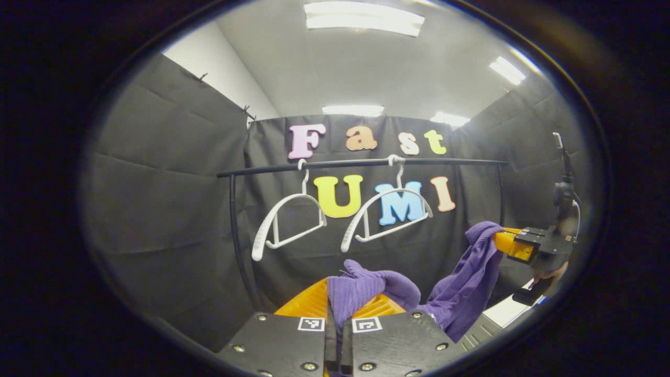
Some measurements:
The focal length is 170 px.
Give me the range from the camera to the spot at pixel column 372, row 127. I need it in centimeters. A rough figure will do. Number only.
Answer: 126
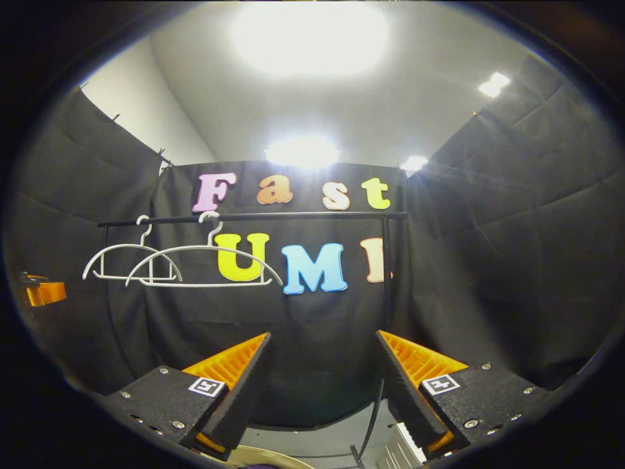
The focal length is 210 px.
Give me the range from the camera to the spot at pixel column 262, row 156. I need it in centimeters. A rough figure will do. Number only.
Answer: 300
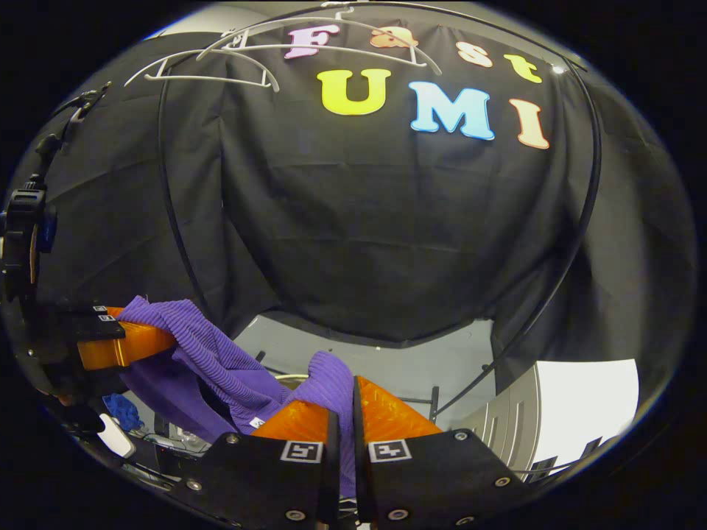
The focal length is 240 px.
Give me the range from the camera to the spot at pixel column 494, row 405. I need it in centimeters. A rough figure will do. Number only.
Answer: 56
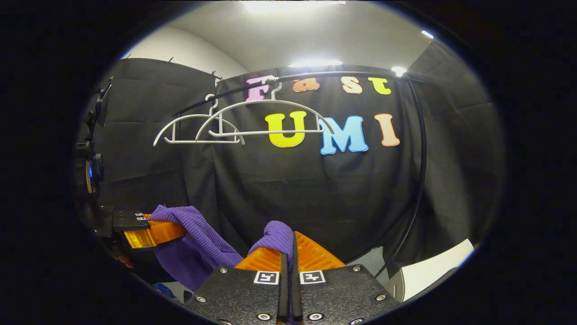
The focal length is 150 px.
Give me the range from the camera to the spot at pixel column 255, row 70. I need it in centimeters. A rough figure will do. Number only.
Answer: 239
